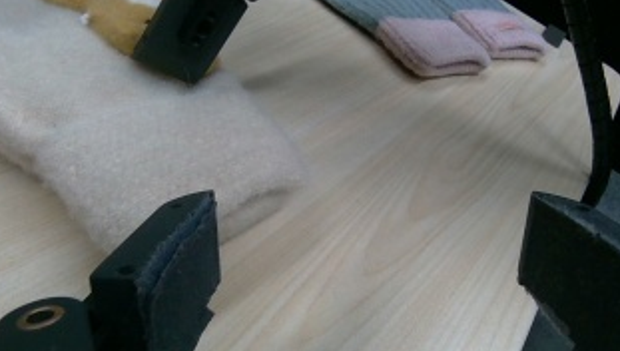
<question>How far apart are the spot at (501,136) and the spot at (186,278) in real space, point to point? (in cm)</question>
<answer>Straight line: 24.5 centimeters.</answer>
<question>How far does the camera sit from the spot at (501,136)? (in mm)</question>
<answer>Close to 271 millimeters.</answer>
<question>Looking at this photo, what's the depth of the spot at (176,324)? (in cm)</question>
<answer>It's 7.5 centimeters away.</answer>
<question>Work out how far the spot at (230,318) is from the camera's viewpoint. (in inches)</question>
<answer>That's 5.7 inches.</answer>
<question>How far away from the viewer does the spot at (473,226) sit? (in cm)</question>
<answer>Estimated at 20.7 centimeters.</answer>
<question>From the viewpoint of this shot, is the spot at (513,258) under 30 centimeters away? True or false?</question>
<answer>true</answer>
